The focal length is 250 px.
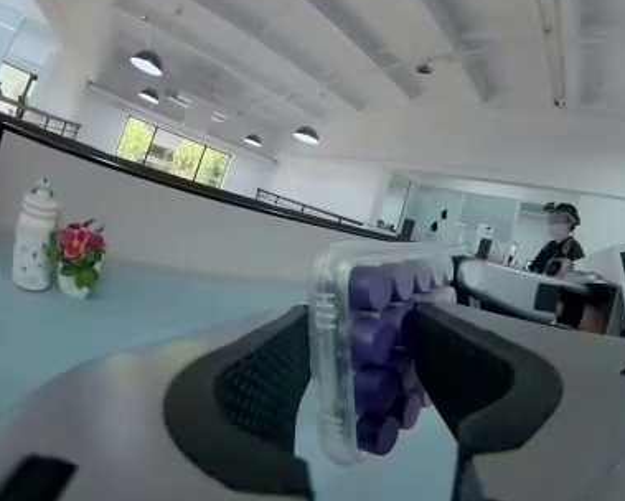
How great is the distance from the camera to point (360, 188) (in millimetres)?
5043

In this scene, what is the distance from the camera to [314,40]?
3.15 metres

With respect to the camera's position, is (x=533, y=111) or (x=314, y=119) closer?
(x=533, y=111)

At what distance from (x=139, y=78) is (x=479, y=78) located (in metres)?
7.14

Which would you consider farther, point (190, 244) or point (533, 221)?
point (533, 221)

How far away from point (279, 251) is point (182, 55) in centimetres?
582.8

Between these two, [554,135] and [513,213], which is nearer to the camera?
[554,135]

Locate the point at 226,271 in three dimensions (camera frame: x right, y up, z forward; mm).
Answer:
(-283, -73, 843)

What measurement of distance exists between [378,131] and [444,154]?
1.63 meters

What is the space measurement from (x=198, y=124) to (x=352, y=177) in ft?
13.12

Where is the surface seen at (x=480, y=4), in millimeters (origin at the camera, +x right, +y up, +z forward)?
(1689, 2482, 1370)

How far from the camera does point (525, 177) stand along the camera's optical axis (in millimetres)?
2578

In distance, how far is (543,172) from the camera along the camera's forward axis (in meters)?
2.38

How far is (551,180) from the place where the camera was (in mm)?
2301

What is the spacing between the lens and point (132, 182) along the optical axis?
605 mm

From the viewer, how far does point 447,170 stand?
3.46 metres

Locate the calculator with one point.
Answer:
(365, 355)

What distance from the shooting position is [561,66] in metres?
1.38
